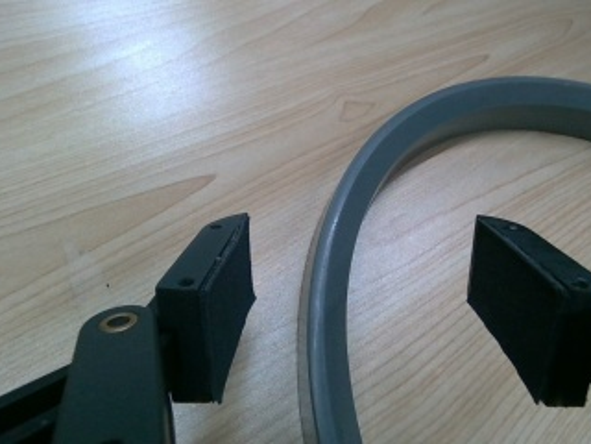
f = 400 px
### At what distance from the camera does the table near column 74, row 111 appear, in centimeters?
Roughly 16.2 centimeters.

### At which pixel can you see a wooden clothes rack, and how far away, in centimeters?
I don't see any wooden clothes rack in this image.

### how far away is the spot at column 403, row 343 from the camera in this shot
Report lengths in centimeters.
Roughly 12.7 centimeters.

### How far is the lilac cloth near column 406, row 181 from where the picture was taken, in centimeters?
No lilac cloth in view, so I can't say.

